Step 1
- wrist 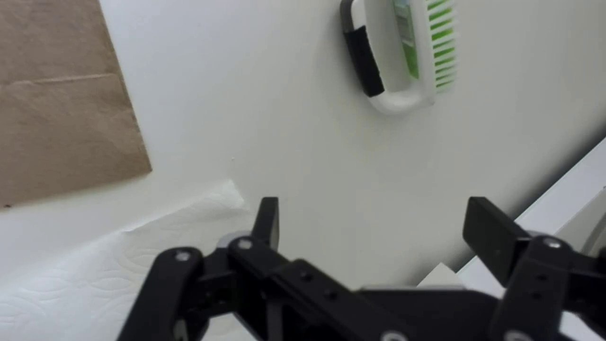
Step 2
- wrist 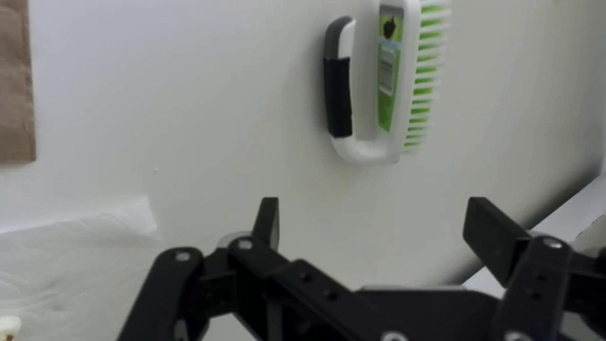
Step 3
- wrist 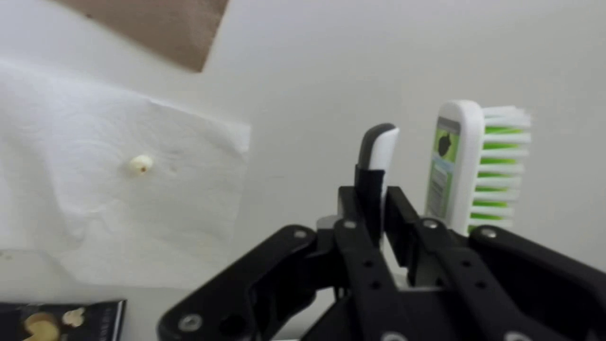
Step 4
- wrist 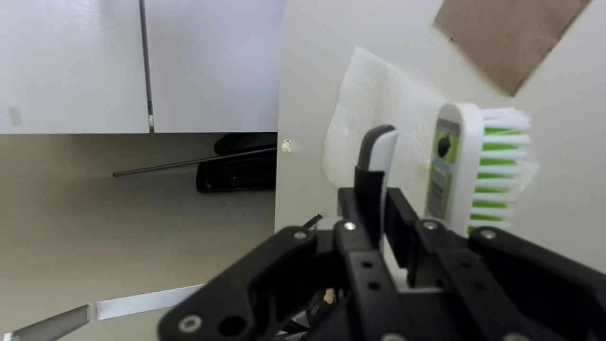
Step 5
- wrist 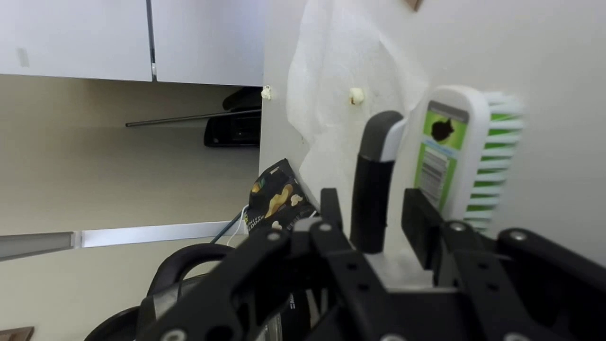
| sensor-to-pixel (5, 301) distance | 0.914 m |
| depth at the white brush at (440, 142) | 0.162 m |
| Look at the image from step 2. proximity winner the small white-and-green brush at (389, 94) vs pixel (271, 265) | pixel (271, 265) |
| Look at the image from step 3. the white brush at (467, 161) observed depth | 0.150 m |
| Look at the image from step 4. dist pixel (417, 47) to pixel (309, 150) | 0.298 m |
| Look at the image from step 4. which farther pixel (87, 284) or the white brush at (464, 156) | pixel (87, 284) |
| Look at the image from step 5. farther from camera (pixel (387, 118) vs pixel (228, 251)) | pixel (228, 251) |
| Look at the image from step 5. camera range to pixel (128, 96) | 1.993 m |
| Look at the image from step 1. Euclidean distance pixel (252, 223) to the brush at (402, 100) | 0.147 m |
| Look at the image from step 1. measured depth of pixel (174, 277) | 0.098 m |
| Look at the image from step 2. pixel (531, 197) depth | 0.403 m |
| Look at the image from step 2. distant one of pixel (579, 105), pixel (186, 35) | pixel (579, 105) |
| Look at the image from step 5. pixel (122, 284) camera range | 1.008 m |
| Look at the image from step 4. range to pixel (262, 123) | 1.363 m |
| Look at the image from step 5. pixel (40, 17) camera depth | 1.101 m |
